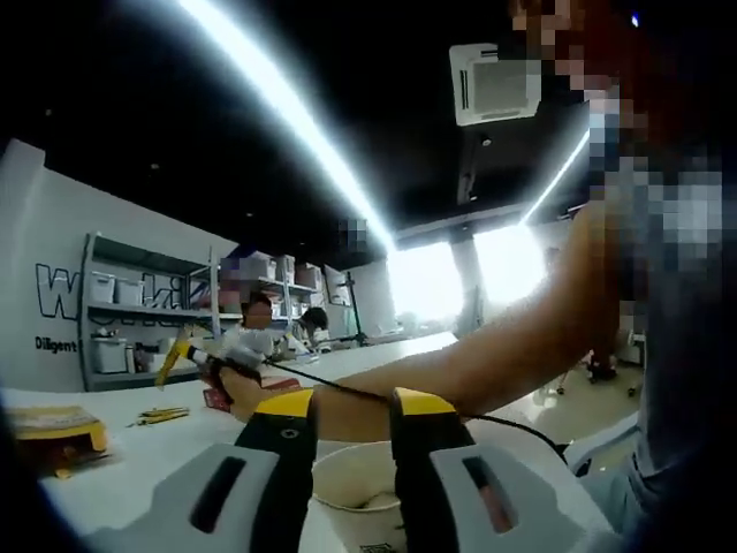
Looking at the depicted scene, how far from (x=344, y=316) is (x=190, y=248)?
2.311 meters

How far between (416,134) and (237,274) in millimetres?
2789

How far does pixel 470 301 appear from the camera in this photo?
1.180m

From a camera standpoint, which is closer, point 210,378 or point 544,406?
point 210,378

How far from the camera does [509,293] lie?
13.907ft

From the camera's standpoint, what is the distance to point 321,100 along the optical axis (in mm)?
1826

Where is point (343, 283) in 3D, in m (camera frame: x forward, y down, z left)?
(2.402, 0.042, 0.198)

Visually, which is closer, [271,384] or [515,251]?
[271,384]

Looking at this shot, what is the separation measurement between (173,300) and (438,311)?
437.9 centimetres

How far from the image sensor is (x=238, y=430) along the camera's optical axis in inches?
13.65

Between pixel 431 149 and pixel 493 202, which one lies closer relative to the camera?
pixel 431 149

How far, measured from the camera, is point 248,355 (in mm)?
379

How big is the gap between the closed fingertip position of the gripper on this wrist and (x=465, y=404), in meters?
0.137

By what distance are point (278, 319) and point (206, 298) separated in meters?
1.193

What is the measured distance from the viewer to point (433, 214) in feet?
15.074

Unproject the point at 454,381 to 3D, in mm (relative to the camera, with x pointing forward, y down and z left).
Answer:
(200, 95, -84)

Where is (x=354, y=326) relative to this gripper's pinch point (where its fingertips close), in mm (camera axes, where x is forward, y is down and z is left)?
(2204, 403, 91)

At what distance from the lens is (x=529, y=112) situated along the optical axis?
153.9cm

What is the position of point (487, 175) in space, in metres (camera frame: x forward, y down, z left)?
(3.336, -1.697, -2.023)

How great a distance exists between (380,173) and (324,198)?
90.4 centimetres

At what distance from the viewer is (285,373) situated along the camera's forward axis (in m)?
1.064

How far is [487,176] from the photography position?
337.9 cm

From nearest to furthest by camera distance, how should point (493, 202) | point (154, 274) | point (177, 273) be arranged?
point (154, 274)
point (177, 273)
point (493, 202)

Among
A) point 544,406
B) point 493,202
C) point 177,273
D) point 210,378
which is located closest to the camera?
point 210,378

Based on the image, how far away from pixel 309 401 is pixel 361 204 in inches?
139.54

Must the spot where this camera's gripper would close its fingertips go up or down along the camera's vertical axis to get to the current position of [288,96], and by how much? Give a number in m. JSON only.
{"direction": "up", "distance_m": 1.551}

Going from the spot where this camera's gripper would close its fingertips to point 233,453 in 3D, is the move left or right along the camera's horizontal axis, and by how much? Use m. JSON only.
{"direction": "left", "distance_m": 0.038}
